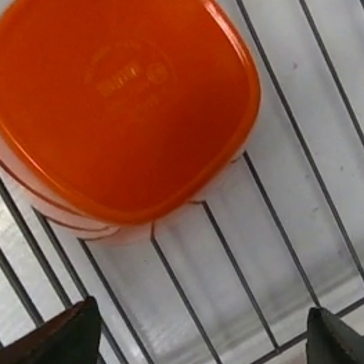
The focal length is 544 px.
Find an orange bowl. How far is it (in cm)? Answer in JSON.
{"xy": [115, 83], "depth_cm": 17.6}
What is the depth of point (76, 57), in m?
0.17
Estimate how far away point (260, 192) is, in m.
0.30
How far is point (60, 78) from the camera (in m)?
0.17
